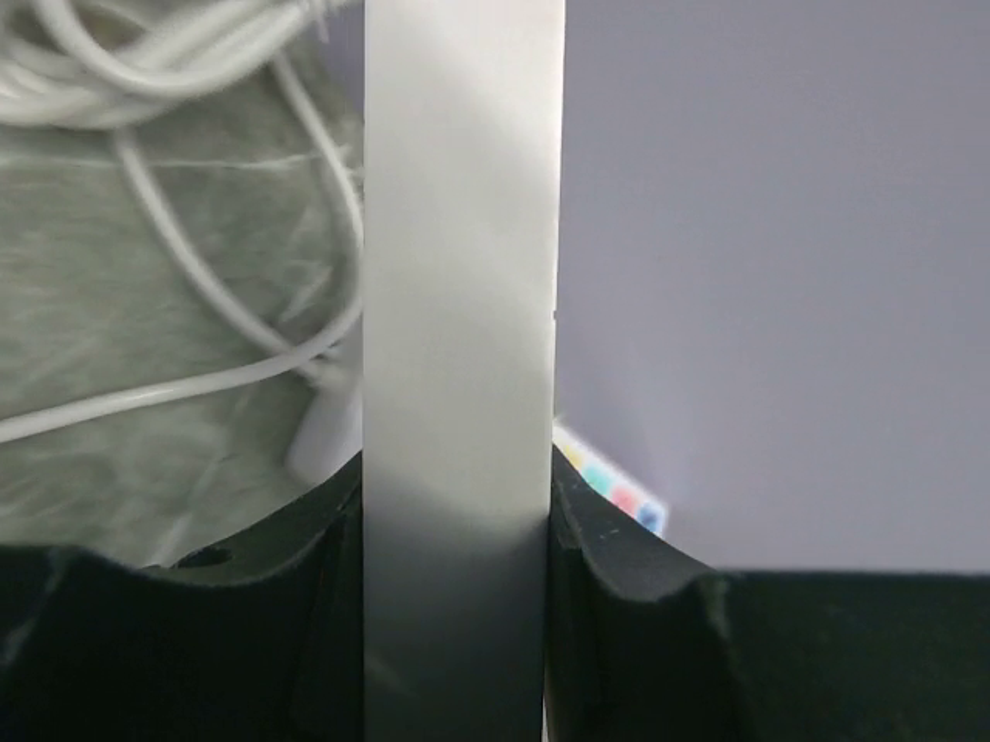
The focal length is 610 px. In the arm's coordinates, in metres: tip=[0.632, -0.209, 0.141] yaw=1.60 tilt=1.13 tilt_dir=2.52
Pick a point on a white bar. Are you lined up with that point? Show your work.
White bar: at (466, 73)
Spot straight below the gripper: (224, 405)
Offset right in the image ≈ -0.040 m (as if seen from straight overhead; perspective puts the point's pixel right of the landing spot)
Offset up in the image ≈ 0.068 m
Image right, in the arm's axes = (cos(yaw), sin(yaw)) = (cos(1.60), sin(1.60)) = (-0.029, 1.000)
Image up, in the arm's axes = (-sin(yaw), cos(yaw)) = (-1.000, -0.029)
Move = offset right · image right + offset up · image up = -0.040 · (-0.029, 1.000) + 0.068 · (-1.000, -0.029) = (-0.067, -0.042) m
Goal = tip + move = (0.632, -0.209) + (-0.067, -0.042) = (0.565, -0.251) m
Distance to move = √((-0.067)² + (-0.042)²) = 0.079 m
Lined up (within 0.02 m)? 0.079 ≥ 0.02, so no
